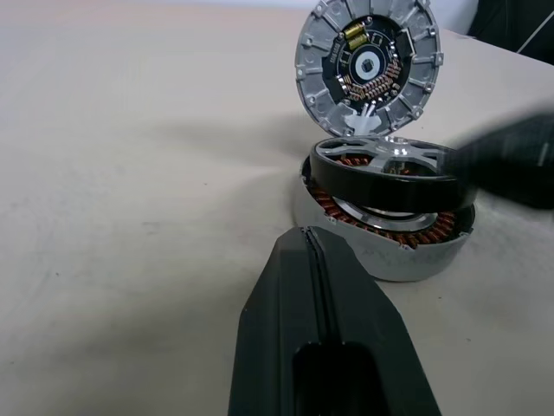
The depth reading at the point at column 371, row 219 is sixteen centimetres.
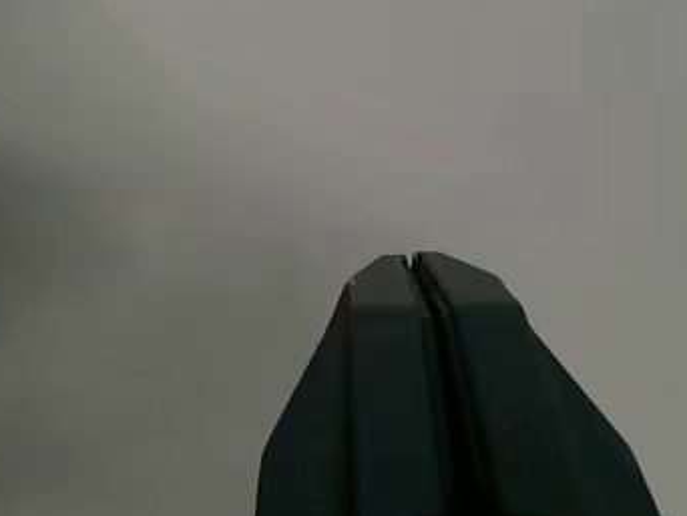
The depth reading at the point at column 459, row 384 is seven centimetres.
